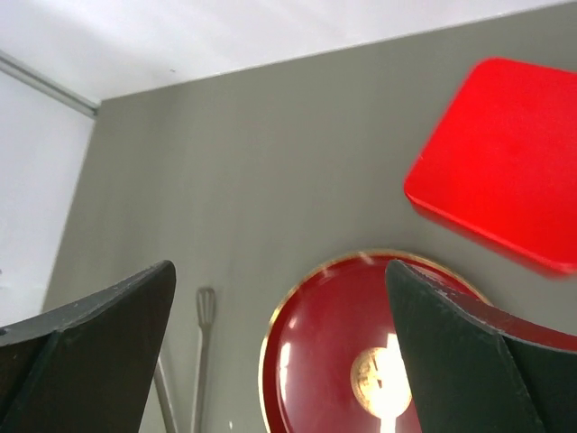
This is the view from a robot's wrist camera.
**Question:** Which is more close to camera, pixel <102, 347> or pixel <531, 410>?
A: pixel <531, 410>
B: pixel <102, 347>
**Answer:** A

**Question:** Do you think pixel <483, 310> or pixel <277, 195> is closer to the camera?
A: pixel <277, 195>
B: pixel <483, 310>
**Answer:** B

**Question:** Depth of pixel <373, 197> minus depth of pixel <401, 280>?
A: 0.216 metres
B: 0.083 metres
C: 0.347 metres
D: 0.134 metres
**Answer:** C

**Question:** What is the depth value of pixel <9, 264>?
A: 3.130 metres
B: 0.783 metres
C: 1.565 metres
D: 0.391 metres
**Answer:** B

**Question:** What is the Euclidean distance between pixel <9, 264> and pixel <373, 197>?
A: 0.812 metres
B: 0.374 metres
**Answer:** A

